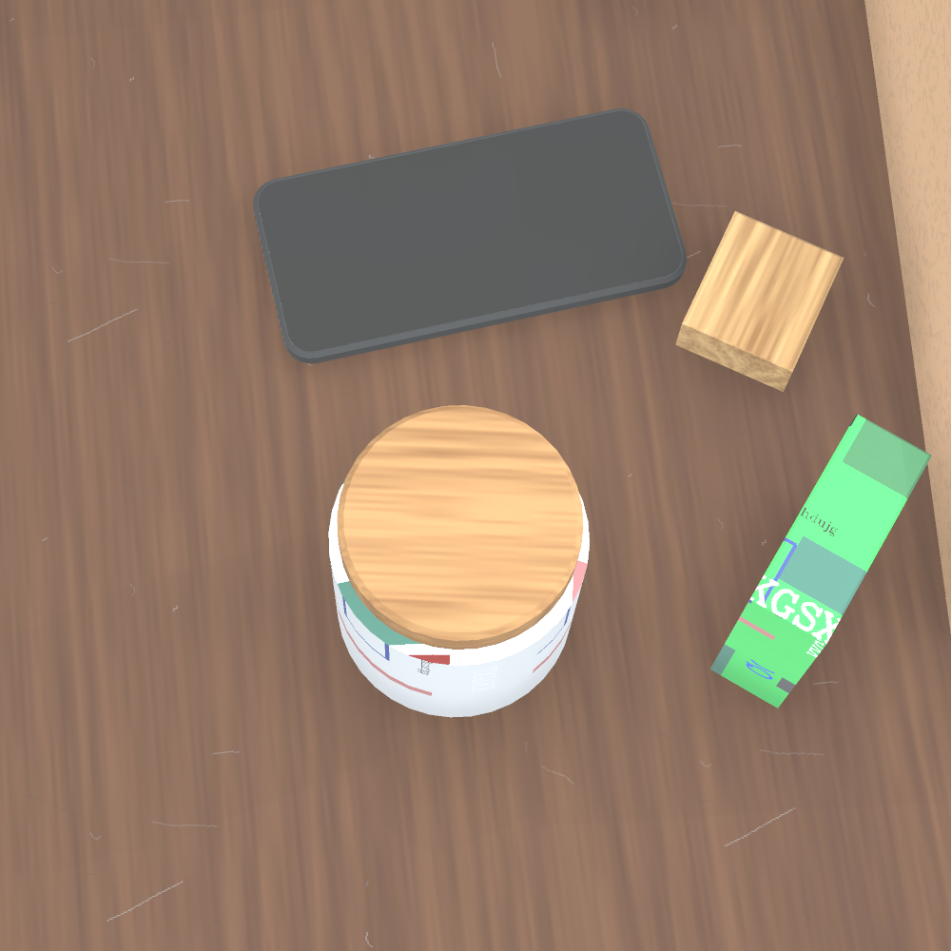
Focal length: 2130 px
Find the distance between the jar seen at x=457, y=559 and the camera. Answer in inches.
25.1
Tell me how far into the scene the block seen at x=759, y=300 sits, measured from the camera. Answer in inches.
29.7
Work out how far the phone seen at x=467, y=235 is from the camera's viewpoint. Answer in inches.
30.5
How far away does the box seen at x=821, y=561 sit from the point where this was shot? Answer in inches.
25.6
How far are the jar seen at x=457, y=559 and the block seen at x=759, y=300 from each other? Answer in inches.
7.1
